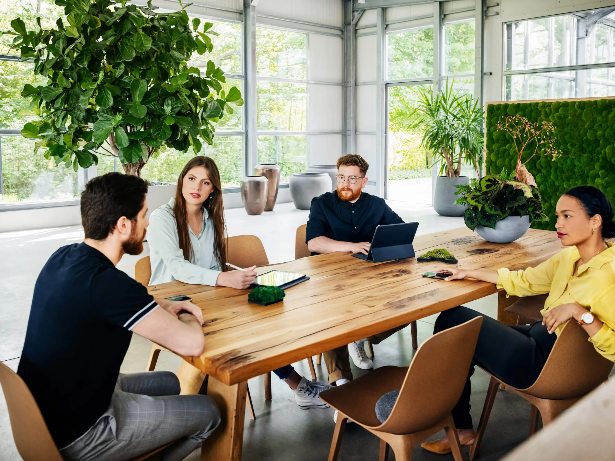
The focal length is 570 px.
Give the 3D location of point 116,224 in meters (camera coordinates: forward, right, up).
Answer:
(1.79, -0.59, 0.02)

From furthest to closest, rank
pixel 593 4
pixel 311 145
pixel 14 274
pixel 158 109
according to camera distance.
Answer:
1. pixel 311 145
2. pixel 593 4
3. pixel 14 274
4. pixel 158 109

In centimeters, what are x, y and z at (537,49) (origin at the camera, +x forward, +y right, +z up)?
(872, 353, 278)

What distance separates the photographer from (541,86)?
8766 mm

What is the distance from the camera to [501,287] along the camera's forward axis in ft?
8.34

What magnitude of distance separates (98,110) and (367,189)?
892cm

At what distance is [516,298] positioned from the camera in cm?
334

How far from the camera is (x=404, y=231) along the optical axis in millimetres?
3000

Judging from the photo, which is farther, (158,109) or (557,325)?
(158,109)

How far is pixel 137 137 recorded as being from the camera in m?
3.67

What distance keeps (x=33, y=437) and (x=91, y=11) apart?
280 cm

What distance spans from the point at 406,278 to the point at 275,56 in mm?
9527

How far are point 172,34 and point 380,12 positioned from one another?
8.60 meters

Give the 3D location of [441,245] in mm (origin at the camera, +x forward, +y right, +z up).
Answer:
(3413, 804, -88)

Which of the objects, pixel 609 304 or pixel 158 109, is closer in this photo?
pixel 609 304

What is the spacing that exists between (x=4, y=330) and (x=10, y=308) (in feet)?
1.90

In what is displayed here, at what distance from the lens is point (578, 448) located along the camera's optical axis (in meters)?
0.38

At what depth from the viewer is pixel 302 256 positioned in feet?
11.7

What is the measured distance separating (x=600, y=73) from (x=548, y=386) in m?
7.33

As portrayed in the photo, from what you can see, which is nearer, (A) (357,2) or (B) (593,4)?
(B) (593,4)

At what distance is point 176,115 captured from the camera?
12.3 ft

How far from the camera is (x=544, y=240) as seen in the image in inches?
138

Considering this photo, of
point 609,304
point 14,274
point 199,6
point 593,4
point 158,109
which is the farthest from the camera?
point 199,6
